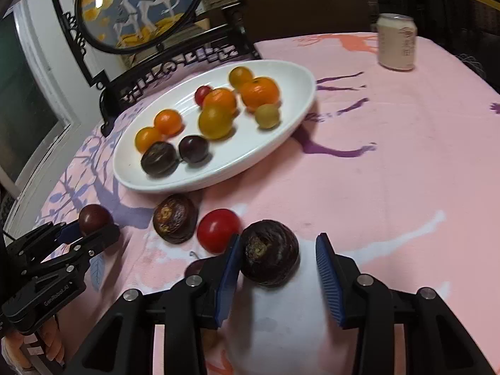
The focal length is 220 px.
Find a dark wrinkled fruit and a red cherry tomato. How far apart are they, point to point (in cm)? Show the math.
Dark wrinkled fruit: pixel (271, 252), depth ≈ 11.9 cm
Red cherry tomato: pixel (217, 228), depth ≈ 13.5 cm
Difference across the image ≈ 3.6 cm
Depth difference = 13.5 - 11.9 = 1.6 cm
Total distance = √(difference across the image² + depth difference²) = √(3.6² + 1.6²) = 3.9 cm
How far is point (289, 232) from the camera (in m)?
0.127
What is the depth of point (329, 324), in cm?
10.3
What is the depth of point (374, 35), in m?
0.407
